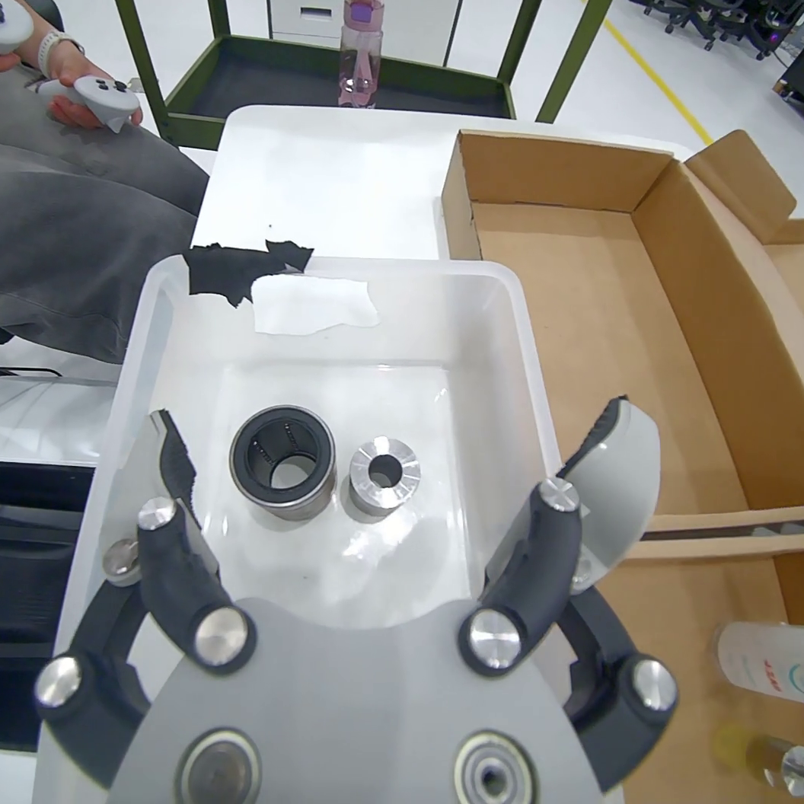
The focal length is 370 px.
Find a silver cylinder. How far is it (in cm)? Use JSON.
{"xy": [384, 467], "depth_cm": 20.5}
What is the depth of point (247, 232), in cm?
33.4
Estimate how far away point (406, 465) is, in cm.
19.8
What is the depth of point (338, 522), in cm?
23.3
